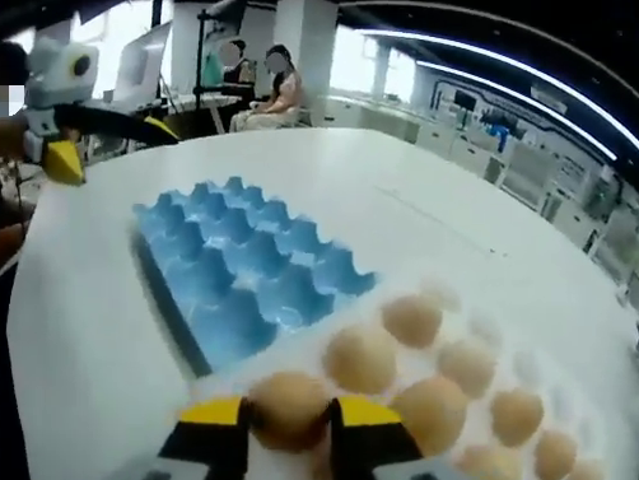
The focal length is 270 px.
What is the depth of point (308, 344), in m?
0.152
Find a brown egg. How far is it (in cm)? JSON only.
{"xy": [432, 408], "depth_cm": 10.5}
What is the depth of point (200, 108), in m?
1.750
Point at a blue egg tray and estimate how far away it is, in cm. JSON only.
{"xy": [242, 274], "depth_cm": 18.3}
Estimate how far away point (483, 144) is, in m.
1.927
